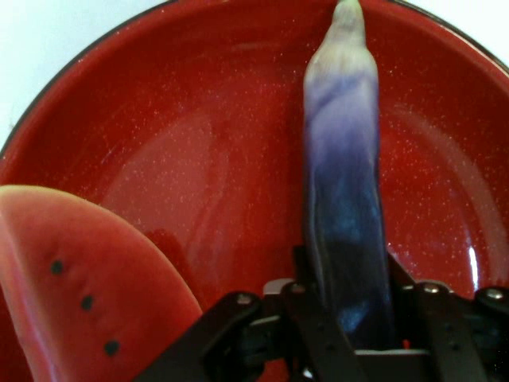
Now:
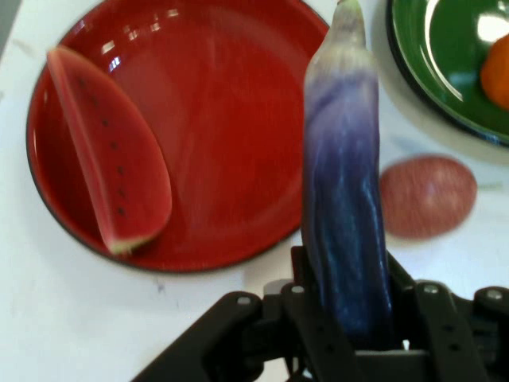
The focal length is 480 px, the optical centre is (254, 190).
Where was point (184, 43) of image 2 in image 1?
[243, 100]
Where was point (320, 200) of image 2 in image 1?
moved
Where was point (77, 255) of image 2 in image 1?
out of view
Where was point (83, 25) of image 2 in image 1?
[57, 83]
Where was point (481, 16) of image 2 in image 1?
out of view
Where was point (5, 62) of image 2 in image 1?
out of view
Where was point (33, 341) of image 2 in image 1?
out of view
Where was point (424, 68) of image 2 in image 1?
out of view
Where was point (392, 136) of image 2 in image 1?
out of view
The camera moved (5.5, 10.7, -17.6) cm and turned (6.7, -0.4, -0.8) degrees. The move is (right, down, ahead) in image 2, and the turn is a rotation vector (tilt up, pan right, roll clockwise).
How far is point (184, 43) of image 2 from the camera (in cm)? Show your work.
Match in image 1: (243, 100)
Lens distortion: small
Corrected for the turn = (243, 100) rotated by (-6.7, 0.4, 0.8) degrees = (247, 157)
Disparity in y = 157 − 43 = 114 px
Pixels from centre = 157 − 190 = -33 px
Depth = (focal length × move down − pixels from centre × move ahead) / disparity = (480 × 10.7 − (-33) × (-17.6)) / 114 = (5136 − 580.8) / 114 = 4555.2 / 114 = 40.0 cm
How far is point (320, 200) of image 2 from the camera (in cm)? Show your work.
Match in image 1: it moved, so can't triangulate
Depth ≈ 15.0 cm
